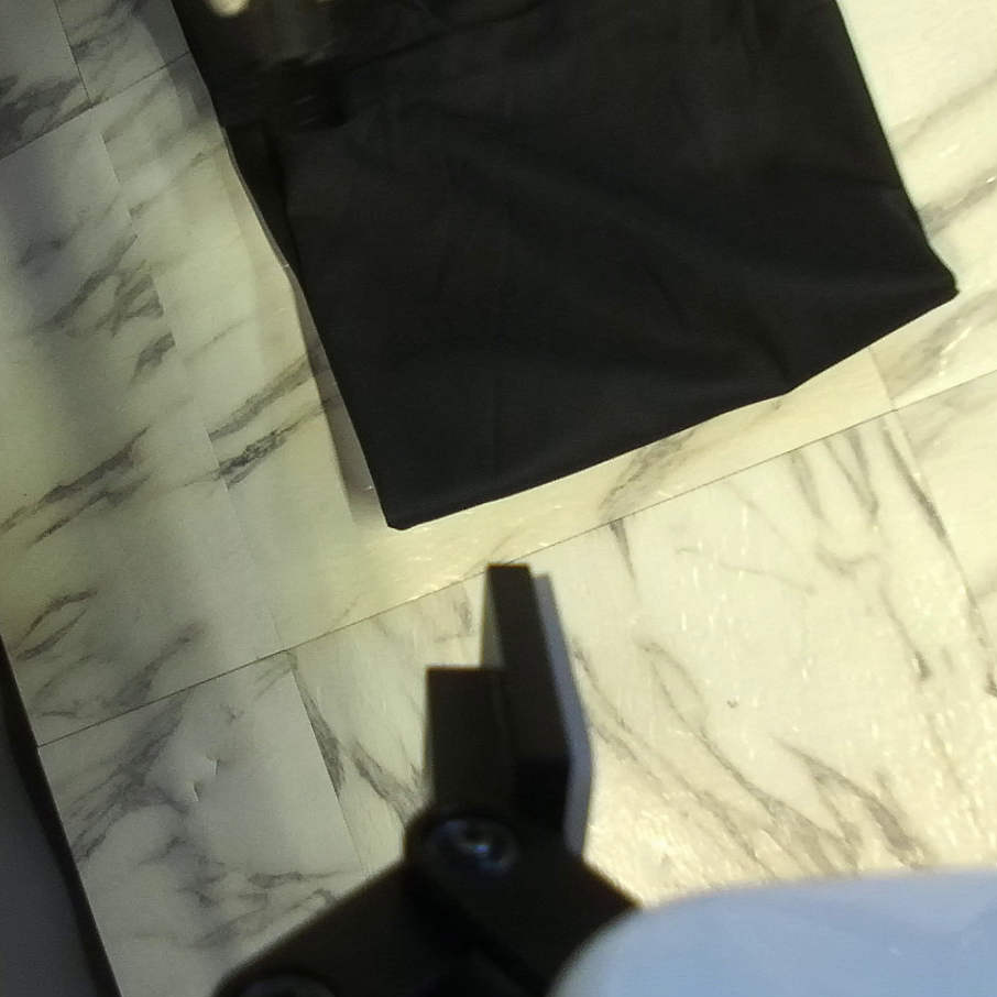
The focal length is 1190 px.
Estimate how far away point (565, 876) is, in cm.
9.8
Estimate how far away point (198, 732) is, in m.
0.624
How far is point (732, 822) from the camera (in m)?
0.544
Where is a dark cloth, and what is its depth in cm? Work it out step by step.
Location: (602, 225)
Edge pixels: (307, 300), (859, 73)
Size in pixels = √((859 - 307)² + (300 - 73)²) = 597 px
True size ≈ 26.5 cm
Distance = focal length · true size / size in pixels = 1190 · 26.5 / 597 = 52.8 cm
